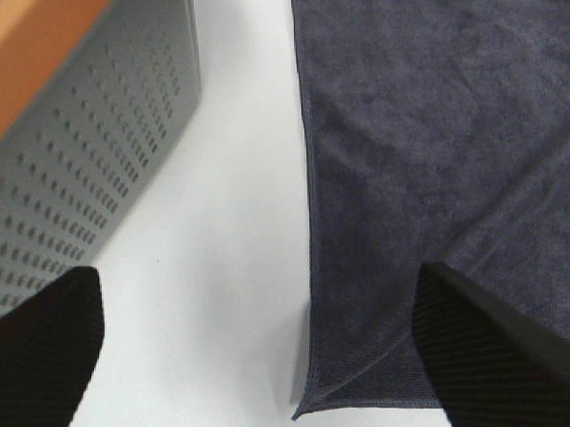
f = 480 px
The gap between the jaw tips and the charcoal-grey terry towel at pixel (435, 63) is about 29 centimeters.
